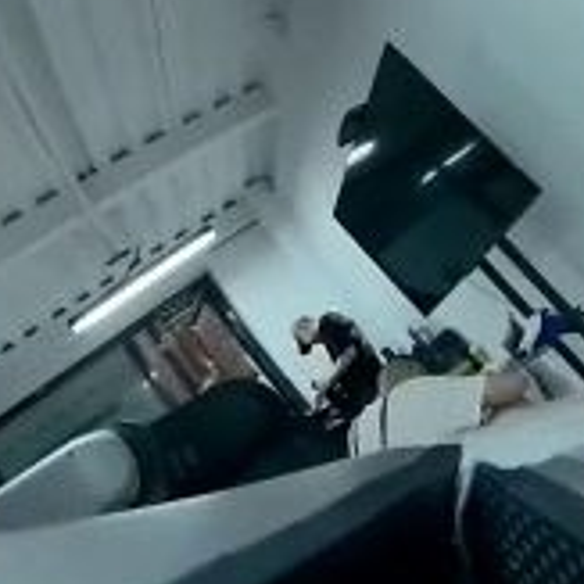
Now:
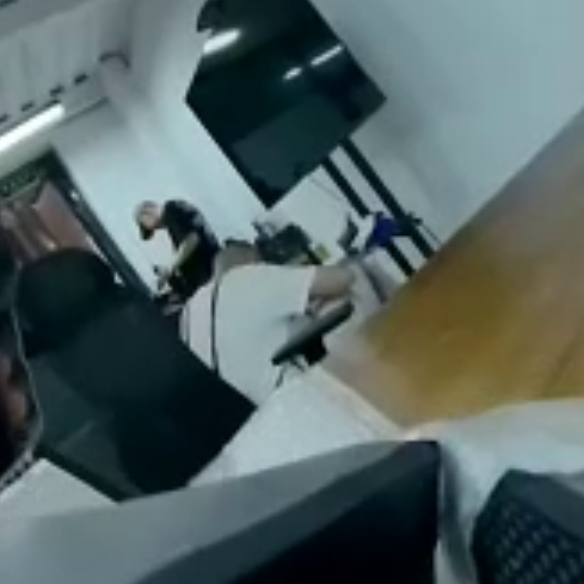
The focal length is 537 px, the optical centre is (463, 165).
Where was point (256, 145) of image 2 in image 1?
[402, 251]
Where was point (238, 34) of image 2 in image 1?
[376, 143]
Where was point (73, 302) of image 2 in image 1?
[240, 429]
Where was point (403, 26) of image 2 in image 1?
[544, 111]
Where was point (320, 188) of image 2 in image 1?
[478, 289]
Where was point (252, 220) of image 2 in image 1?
[408, 328]
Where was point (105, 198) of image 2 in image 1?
[262, 317]
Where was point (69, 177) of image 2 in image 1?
[226, 298]
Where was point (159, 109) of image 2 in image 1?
[307, 226]
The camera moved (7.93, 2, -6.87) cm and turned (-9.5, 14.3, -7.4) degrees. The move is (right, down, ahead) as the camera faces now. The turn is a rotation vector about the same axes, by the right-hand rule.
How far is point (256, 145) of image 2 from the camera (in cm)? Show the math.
In image 1: (402, 251)
Lens distortion: too large to triangulate
Depth ≈ 217.5 cm
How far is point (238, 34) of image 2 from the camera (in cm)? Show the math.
In image 1: (376, 143)
Lens distortion: too large to triangulate
Depth ≈ 185.2 cm
